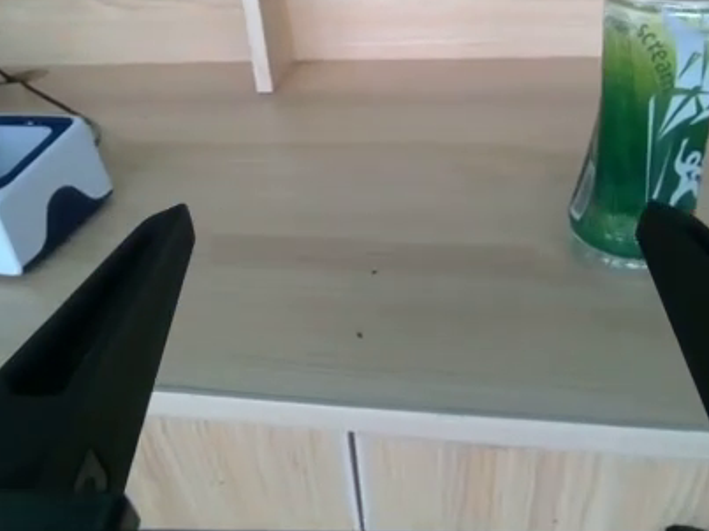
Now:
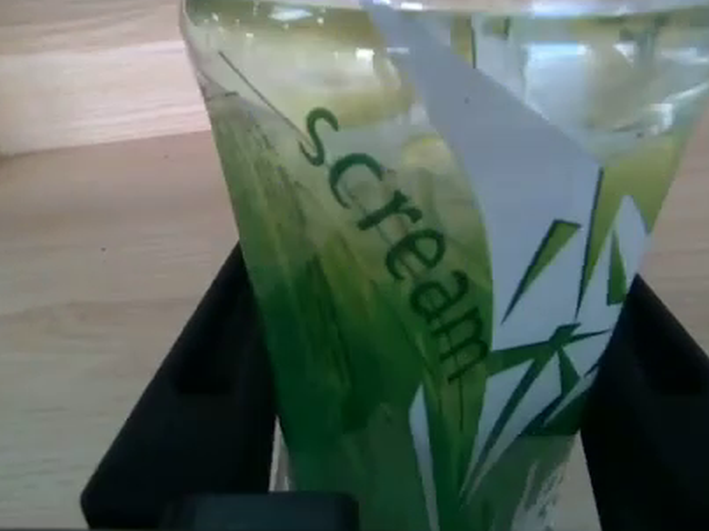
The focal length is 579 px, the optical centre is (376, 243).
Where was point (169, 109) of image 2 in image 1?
[414, 41]
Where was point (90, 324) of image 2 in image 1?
[421, 149]
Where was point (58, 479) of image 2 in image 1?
[446, 203]
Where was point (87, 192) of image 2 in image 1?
[373, 87]
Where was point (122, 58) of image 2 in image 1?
[398, 2]
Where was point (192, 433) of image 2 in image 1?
on the gripper
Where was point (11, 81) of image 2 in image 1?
[319, 10]
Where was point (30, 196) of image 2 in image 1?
[335, 85]
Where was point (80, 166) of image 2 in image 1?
[358, 71]
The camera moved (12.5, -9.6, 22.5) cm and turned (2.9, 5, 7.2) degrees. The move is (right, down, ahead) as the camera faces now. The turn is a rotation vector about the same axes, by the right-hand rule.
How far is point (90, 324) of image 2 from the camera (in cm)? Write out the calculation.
In image 1: (421, 149)
Lens distortion: small
With the camera's turn undone = (421, 149) rotated by (-2.9, -5, -7.2) degrees = (360, 177)
Shift in x = 360 - 90 = 270 px
Pixels from centre = 360 - 376 = -16 px
Depth = (focal length * move right - pixels from centre * move ahead) / shift = (579 * 12.5 - (-16) * 22.5) / 270 = (7237.5 - (-360)) / 270 = 7597.5 / 270 = 28.1 cm
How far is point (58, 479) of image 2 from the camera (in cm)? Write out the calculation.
In image 1: (446, 203)
Lens distortion: small
With the camera's turn undone = (446, 203) rotated by (-2.9, -5, -7.2) degrees = (391, 227)
Shift in x = 391 - 58 = 333 px
Pixels from centre = 391 - 376 = 15 px
Depth = (focal length * move right - pixels from centre * move ahead) / shift = (579 * 12.5 - 15 * 22.5) / 333 = (7237.5 - 337.5) / 333 = 6900 / 333 = 20.7 cm
